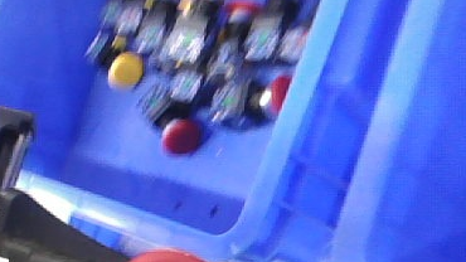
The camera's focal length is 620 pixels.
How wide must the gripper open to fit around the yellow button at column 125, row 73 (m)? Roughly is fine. 0.04
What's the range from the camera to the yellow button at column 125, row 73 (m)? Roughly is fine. 0.66
